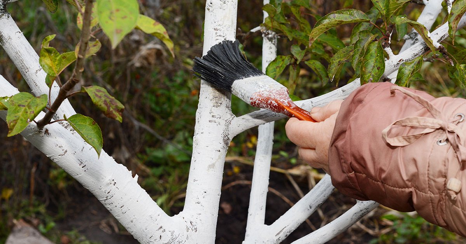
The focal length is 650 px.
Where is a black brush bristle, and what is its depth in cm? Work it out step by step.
Location: (224, 65)
Endpoints: (192, 67), (263, 73)
Size in the image = sqrt((263 - 192)**2 + (73 - 67)**2) = 71 px
Real size ~ 9.4 cm
Depth = focal length * real size / size in the image = 650 * 9.4 / 71 = 86.1 cm
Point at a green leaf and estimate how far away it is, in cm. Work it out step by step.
Location: (336, 21)
Endpoints: (309, 34), (362, 12)
Size in the image = sqrt((362 - 309)**2 + (34 - 12)**2) = 57 px
Real size ~ 7.2 cm
Depth = focal length * real size / size in the image = 650 * 7.2 / 57 = 82.1 cm
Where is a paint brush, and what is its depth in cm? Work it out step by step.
Location: (245, 80)
Endpoints: (196, 57), (315, 121)
Size in the image = sqrt((315 - 196)**2 + (121 - 57)**2) = 135 px
Real size ~ 17.7 cm
Depth = focal length * real size / size in the image = 650 * 17.7 / 135 = 85.2 cm
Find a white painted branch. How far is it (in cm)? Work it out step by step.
Location: (260, 182)
Endpoints: (251, 242), (267, 122)
Size in the image = sqrt((267 - 251)**2 + (242 - 122)**2) = 121 px
Real size ~ 17.5 cm
Depth = focal length * real size / size in the image = 650 * 17.5 / 121 = 94.0 cm
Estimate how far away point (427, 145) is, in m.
0.664
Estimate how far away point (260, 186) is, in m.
0.945
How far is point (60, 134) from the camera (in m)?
0.747
